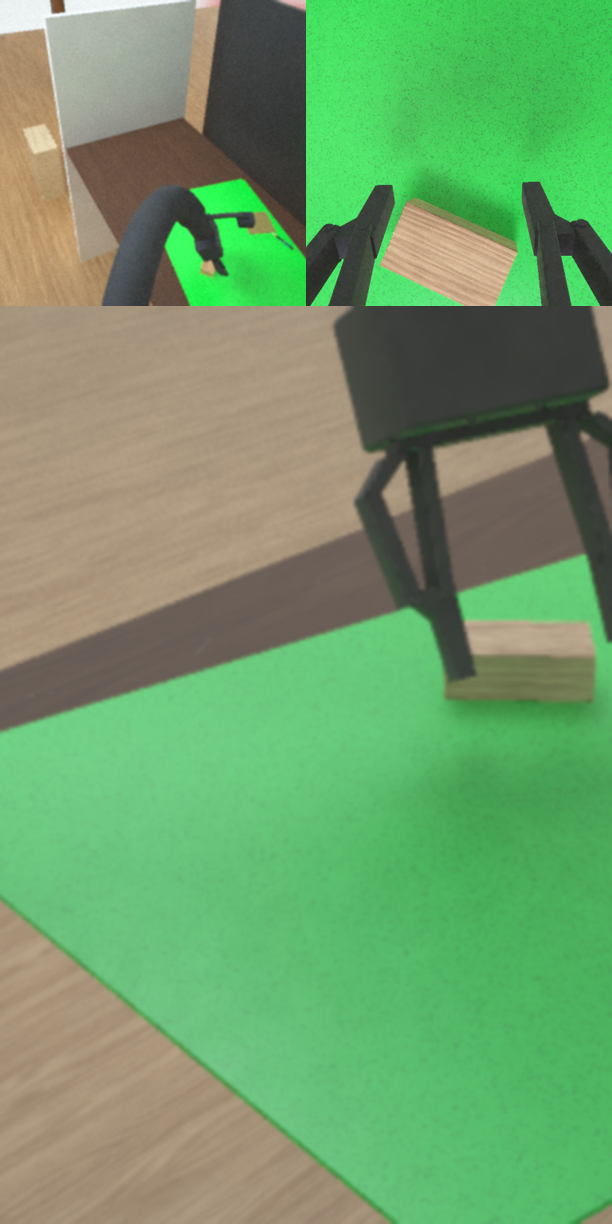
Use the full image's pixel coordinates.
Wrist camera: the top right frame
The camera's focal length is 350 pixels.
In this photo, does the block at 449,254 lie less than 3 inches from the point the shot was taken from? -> no
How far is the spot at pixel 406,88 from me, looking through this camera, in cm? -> The spot at pixel 406,88 sits about 22.3 centimetres away.
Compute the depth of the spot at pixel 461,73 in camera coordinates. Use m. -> Estimated at 0.219 metres.
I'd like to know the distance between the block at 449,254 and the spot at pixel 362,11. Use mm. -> That's roughly 162 millimetres.
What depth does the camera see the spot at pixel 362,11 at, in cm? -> 22.8 centimetres or so.
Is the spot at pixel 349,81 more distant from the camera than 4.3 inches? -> yes
